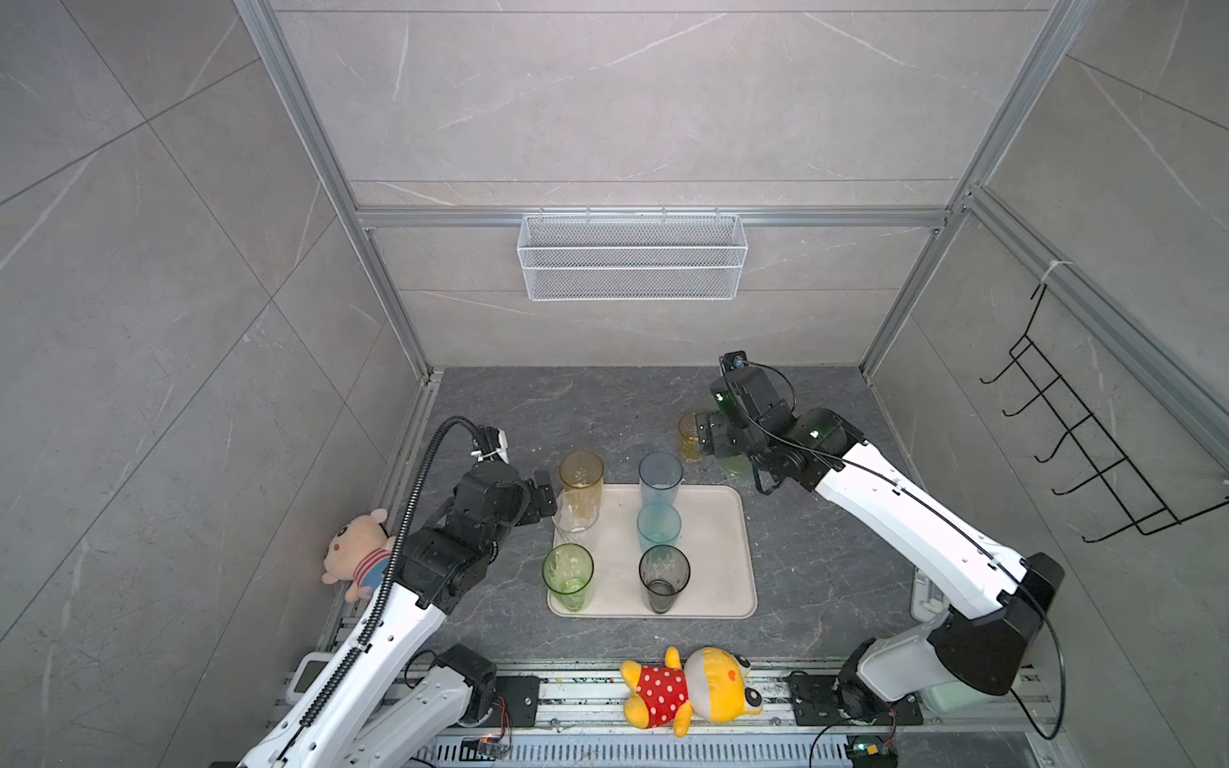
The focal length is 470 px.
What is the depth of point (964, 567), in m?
0.42
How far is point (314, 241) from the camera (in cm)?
85.1
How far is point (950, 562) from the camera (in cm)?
42.9
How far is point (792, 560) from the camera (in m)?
0.91
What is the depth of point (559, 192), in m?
0.92
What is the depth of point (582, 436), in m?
1.09
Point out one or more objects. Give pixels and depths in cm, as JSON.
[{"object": "tall green plastic cup", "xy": [568, 577], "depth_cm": 85.2}, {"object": "teal plastic cup", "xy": [653, 528], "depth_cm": 91.6}, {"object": "dark grey plastic cup", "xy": [665, 570], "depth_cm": 71.6}, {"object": "tall amber plastic cup", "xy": [581, 488], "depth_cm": 85.2}, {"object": "yellow bear plush toy", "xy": [714, 685], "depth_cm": 69.1}, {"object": "white wire mesh basket", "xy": [560, 260], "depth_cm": 90.6}]
